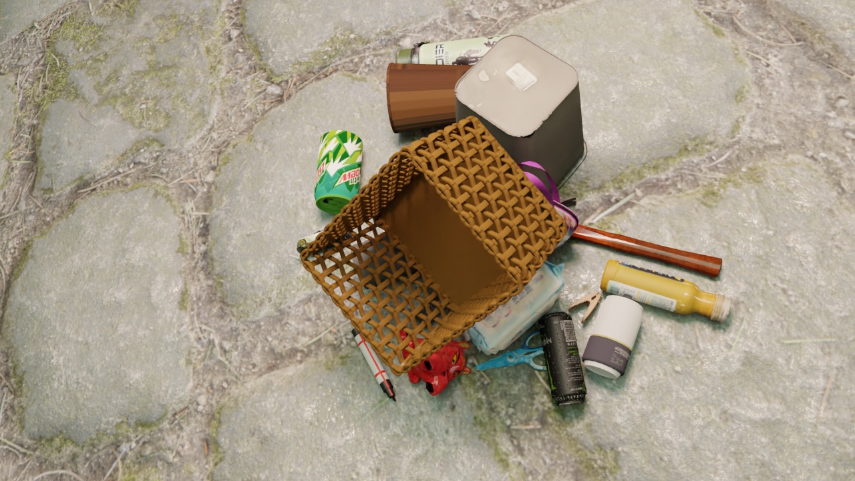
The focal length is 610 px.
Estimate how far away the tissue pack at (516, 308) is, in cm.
96.1
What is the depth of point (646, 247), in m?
0.99
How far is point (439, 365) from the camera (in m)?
0.96
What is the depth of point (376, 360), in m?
1.02
